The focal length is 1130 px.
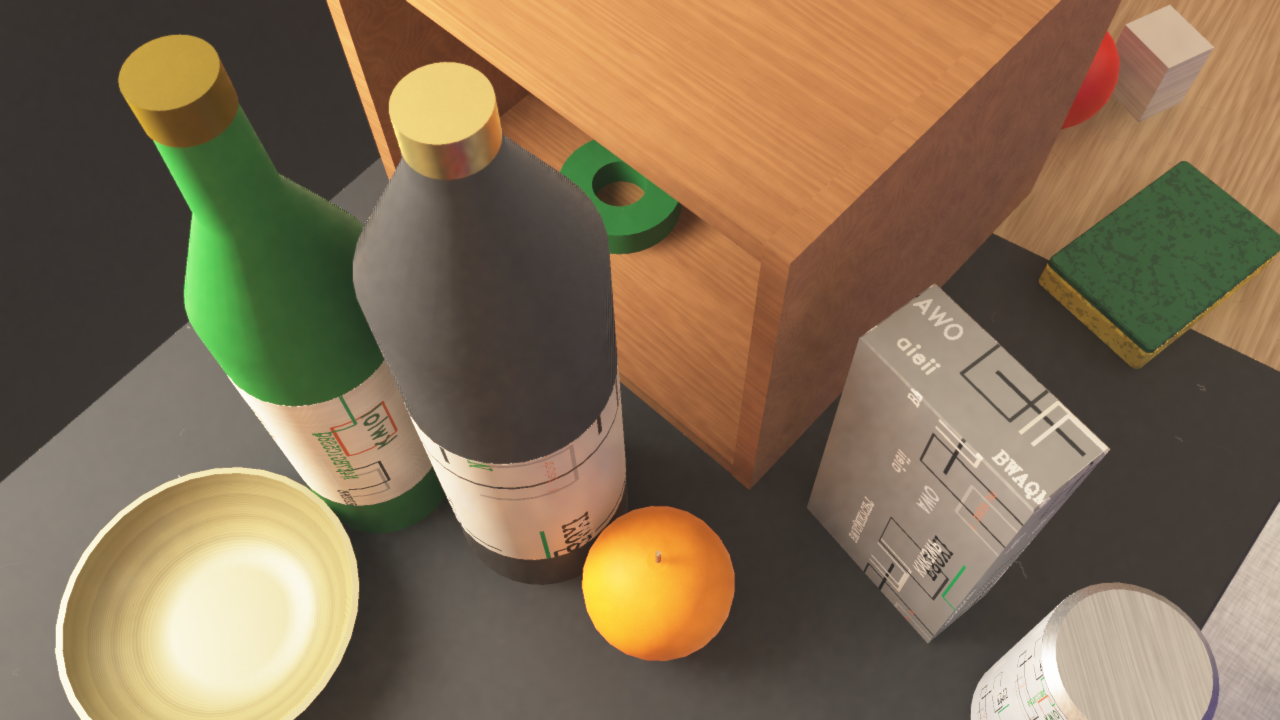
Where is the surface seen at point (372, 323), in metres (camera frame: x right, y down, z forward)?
(-0.089, -0.012, 0.376)

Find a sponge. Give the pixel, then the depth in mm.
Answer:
(1160, 263), 627 mm

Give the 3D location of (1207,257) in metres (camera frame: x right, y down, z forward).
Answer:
(0.314, -0.057, 0.628)

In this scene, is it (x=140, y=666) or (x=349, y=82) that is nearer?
(x=140, y=666)

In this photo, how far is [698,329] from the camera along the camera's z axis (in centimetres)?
62.7

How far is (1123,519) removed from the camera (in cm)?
58.3

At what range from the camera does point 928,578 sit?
507 mm

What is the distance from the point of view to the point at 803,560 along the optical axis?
576 millimetres

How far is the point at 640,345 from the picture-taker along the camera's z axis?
62.3 cm

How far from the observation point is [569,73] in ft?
1.474

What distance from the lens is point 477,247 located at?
0.344 meters

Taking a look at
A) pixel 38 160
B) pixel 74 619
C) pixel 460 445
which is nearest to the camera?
pixel 460 445

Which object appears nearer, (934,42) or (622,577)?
(934,42)

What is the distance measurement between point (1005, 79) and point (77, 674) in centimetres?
49.4

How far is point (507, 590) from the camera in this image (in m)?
0.572

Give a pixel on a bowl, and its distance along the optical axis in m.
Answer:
(209,603), 0.567 m

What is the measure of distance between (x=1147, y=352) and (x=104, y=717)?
0.550m

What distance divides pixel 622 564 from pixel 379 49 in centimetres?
29.0

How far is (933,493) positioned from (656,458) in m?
0.186
